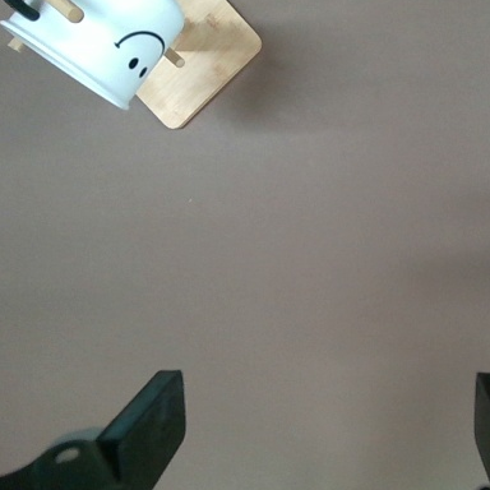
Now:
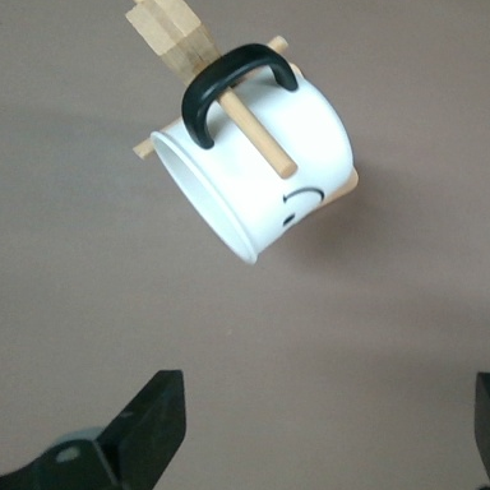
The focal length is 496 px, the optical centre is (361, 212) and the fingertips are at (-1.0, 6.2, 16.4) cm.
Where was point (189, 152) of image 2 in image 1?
[23, 27]
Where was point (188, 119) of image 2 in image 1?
out of view
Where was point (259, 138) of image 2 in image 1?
out of view
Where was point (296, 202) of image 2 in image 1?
[132, 46]
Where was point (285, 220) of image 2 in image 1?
[129, 64]
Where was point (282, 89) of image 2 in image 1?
out of view
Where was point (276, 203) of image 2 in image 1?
[109, 50]
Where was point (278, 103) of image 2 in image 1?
out of view
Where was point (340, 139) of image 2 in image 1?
out of view
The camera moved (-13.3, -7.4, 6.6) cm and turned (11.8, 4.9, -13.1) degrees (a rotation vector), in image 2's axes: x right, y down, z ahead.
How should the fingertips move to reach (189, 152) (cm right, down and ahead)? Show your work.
In image 1: (23, 27)
Lens distortion: small
With the camera's turn undone = (23, 27) rotated by (-11.8, -4.9, 13.1) degrees = (24, 54)
Shift in x = 24 - 189 = -165 px
Pixels from centre = 24 - 361 = -337 px
Depth = (focal length · move right - pixels from centre · move ahead) / shift = (496 · (-13.3) - (-337) · 6.6) / (-165) = (-6596.8 - (-2224.2)) / (-165) = -4372.6 / (-165) = 26.5 cm
Right of the camera = (x - centre x) · depth / focal length = (189 - 361) · 26.5 / 496 = -9.2 cm
Down from the camera = (y - centre y) · depth / focal length = (152 - 212) · 26.5 / 496 = -3.2 cm
From the fingertips = (right, down, depth) - fingertips = (-9.2, -3.2, 26.5) - (-1.0, 6.2, 16.4) = (-8.2, -9.4, 10.1) cm
Would the fingertips close on that exact spot? no
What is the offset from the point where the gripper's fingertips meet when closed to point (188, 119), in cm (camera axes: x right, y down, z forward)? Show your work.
In image 1: out of view, so can't triangulate
Estimated depth ≈ 24.4 cm
Right of the camera = (x - centre x) · depth / focal length = (188 - 361) · 24.4 / 496 = -8.5 cm
Down from the camera = (y - centre y) · depth / focal length = (119 - 212) · 24.4 / 496 = -4.6 cm
From the fingertips = (right, down, depth) - fingertips = (-8.5, -4.6, 24.4) - (-1.0, 6.2, 16.4) = (-7.5, -10.8, 8.0) cm
Would the fingertips close on that exact spot? no
